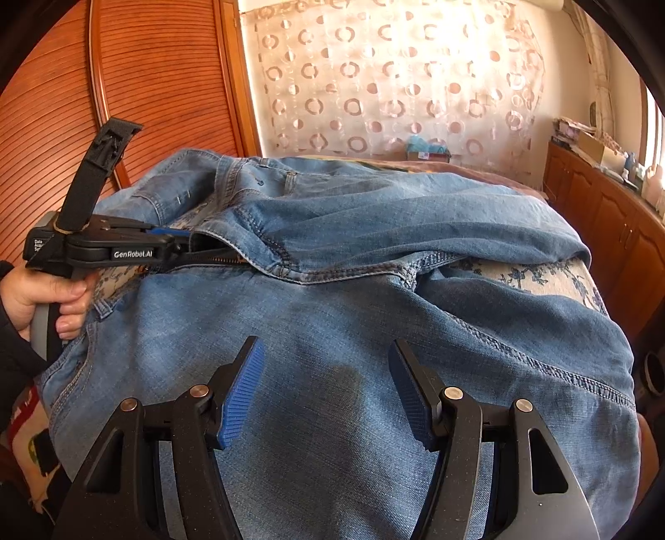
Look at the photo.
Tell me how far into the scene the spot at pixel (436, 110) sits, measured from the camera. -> 1464 mm.
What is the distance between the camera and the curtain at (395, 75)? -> 1382 mm.
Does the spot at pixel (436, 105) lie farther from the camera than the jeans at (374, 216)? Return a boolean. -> True
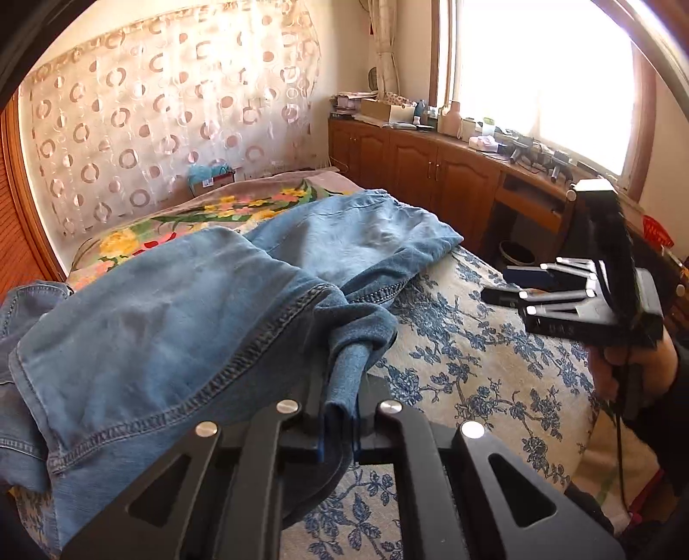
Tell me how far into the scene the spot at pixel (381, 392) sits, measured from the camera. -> 89 mm.
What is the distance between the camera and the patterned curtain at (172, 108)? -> 1191 mm.
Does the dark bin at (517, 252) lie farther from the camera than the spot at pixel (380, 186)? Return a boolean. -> False
